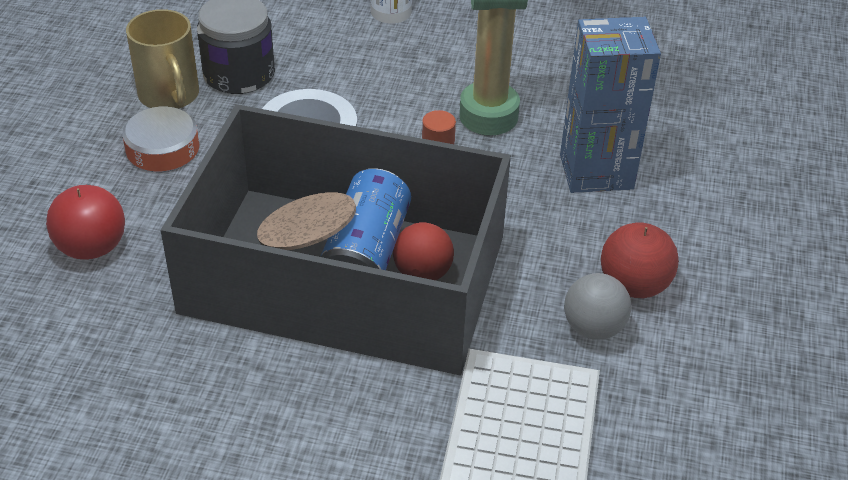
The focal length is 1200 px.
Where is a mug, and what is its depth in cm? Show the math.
Location: (163, 63)
Edge pixels: (156, 10), (169, 106)
Size in the image = sqrt((169 - 156)^2 + (106 - 10)^2) = 97 px
Real size: about 11.6 cm
Depth = focal length * real size / size in the image = 1200 * 11.6 / 97 = 143.5 cm
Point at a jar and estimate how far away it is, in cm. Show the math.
Location: (235, 45)
Edge pixels: (199, 49), (272, 43)
Size in the image = sqrt((272 - 199)^2 + (49 - 43)^2) = 73 px
Real size: about 8.8 cm
Depth = focal length * real size / size in the image = 1200 * 8.8 / 73 = 144.7 cm
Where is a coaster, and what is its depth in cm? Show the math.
Location: (307, 221)
Edge pixels: (258, 237), (355, 205)
Size in the image = sqrt((355 - 258)^2 + (237 - 205)^2) = 102 px
Real size: about 10.2 cm
Depth = focal length * real size / size in the image = 1200 * 10.2 / 102 = 120.0 cm
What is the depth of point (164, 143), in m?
1.366
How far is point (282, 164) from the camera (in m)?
1.319
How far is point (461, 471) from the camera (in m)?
1.083
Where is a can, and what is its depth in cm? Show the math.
Location: (161, 139)
Edge pixels: (124, 145), (197, 133)
Size in the image = sqrt((197 - 124)^2 + (145 - 133)^2) = 74 px
Real size: about 8.3 cm
Depth = focal length * real size / size in the image = 1200 * 8.3 / 74 = 134.6 cm
